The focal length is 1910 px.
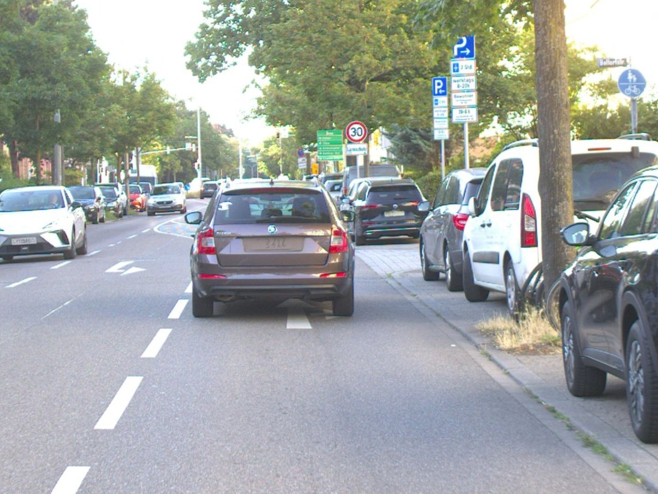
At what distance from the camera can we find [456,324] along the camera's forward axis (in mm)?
19327

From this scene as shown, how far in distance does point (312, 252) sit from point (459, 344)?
2.48 m

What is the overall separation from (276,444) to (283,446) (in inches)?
1.7

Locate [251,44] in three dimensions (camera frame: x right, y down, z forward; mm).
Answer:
(-2522, -6542, 62091)

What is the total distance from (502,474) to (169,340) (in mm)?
8112

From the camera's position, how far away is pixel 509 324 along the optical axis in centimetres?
1814

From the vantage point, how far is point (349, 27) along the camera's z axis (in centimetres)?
5288

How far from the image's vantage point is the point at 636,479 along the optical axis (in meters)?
9.76

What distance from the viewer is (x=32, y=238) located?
123ft

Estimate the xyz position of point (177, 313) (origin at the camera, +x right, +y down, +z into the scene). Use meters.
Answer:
(-1.67, 0.73, 20.99)

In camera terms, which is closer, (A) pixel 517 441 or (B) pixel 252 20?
(A) pixel 517 441

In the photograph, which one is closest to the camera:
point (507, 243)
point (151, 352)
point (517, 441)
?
point (517, 441)

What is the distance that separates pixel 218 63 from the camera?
207 ft

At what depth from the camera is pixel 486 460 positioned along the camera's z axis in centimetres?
1042

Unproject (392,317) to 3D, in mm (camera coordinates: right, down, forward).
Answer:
(674, 746, 20343)

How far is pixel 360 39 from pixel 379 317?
32465mm

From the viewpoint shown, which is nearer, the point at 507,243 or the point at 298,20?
the point at 507,243

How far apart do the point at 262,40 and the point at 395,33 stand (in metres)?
9.35

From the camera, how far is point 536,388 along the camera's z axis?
45.5 feet

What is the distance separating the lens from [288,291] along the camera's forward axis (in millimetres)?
19098

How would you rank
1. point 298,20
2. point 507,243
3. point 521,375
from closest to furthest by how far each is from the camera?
point 521,375, point 507,243, point 298,20

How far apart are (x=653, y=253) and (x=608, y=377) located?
2666 mm

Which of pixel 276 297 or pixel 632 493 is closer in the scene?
pixel 632 493
